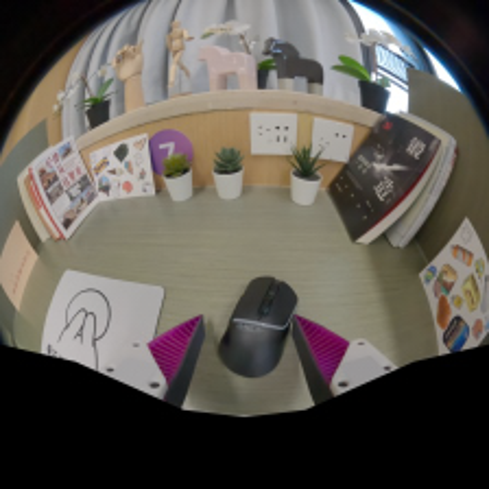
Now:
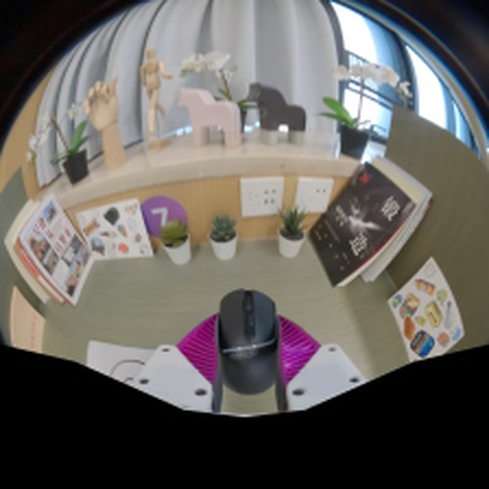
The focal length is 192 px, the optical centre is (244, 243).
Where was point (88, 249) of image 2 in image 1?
[95, 190]
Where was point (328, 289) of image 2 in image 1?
[347, 243]
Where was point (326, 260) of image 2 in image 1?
[346, 213]
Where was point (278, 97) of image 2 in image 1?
[293, 51]
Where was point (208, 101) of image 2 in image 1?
[224, 53]
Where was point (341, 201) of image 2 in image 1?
[364, 151]
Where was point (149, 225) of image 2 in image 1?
[154, 160]
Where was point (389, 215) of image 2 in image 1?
[415, 153]
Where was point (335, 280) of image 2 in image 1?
[356, 235]
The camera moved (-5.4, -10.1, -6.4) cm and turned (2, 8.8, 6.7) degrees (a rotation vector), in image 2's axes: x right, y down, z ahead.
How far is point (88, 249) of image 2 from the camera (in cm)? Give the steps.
In image 1: (95, 190)
Lens distortion: too large to triangulate
Depth ≈ 39.3 cm
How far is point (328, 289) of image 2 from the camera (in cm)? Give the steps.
In image 1: (347, 243)
Lens distortion: too large to triangulate
Depth ≈ 36.1 cm
